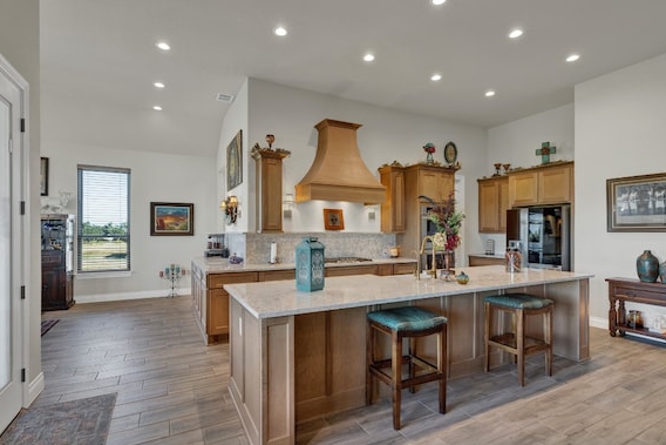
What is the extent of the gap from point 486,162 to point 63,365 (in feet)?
25.1

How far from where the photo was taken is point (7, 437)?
222 cm

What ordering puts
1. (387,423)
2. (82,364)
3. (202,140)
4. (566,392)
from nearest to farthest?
(387,423)
(566,392)
(82,364)
(202,140)

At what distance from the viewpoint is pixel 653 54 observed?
418cm

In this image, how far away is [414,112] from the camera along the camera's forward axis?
6207 millimetres

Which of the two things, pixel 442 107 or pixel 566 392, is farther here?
pixel 442 107

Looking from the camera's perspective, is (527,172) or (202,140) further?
(202,140)

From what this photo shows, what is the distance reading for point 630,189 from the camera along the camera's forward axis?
14.5 feet

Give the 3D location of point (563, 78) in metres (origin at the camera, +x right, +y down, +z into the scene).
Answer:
(3.30, -2.07, 4.80)

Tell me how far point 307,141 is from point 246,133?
36.9 inches

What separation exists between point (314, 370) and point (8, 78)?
121 inches

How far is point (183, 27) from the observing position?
140 inches

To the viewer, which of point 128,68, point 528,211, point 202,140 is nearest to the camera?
point 128,68

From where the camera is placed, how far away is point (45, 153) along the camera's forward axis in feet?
19.9

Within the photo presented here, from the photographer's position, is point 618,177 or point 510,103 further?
point 510,103

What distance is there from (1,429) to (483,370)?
385 centimetres

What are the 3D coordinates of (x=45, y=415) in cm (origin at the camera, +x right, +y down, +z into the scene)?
(-215, 143, 249)

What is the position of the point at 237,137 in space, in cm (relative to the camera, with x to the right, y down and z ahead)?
(-151, -134, 528)

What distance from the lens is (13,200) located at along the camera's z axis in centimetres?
248

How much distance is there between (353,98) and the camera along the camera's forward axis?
552 cm

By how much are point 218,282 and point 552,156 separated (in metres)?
5.96

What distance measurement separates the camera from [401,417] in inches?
97.4

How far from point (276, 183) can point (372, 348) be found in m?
2.81
